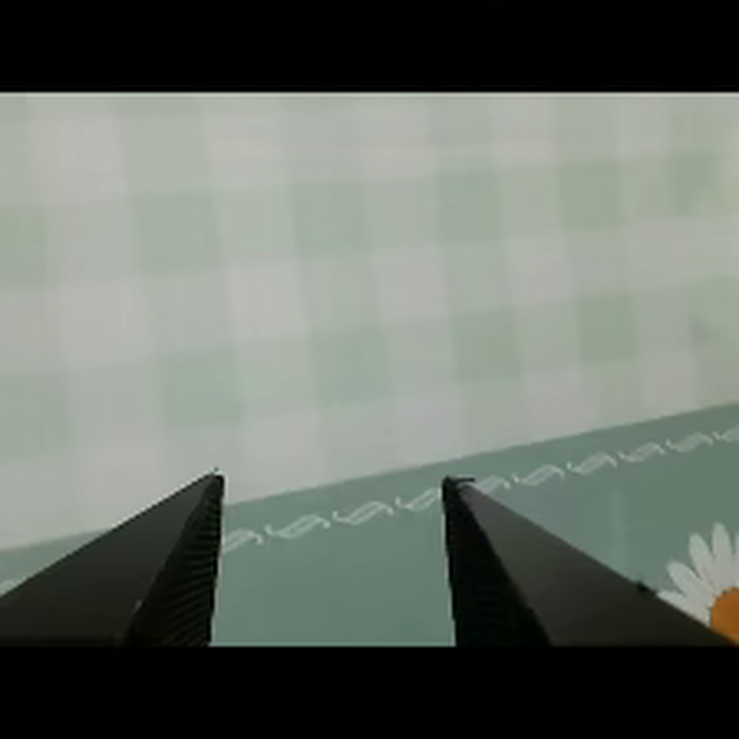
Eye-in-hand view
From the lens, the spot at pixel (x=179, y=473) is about 37.5 centimetres away.
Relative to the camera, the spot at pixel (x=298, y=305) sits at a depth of 39.6 centimetres.
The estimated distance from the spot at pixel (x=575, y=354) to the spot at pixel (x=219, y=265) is 20.5 centimetres.
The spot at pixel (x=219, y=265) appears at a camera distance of 38.3 centimetres.
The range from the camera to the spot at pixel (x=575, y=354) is 44.7 centimetres.
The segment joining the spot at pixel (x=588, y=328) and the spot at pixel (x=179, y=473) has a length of 24.1 centimetres.
